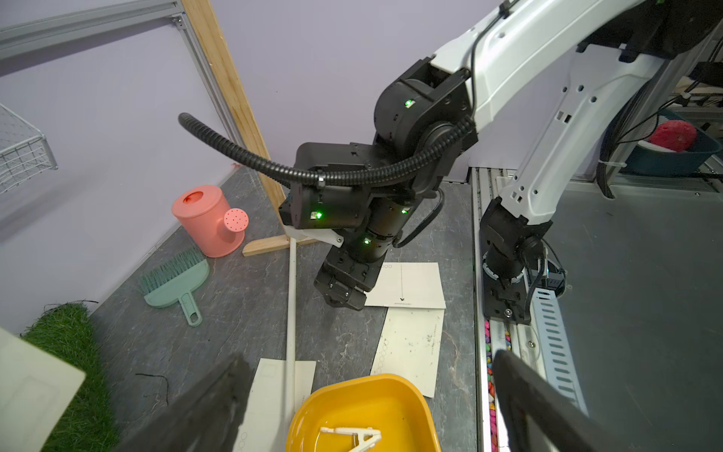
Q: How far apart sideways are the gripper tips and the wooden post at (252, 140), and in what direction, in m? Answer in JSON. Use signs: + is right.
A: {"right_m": -0.173}
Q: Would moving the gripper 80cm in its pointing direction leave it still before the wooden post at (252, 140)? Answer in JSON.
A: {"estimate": false}
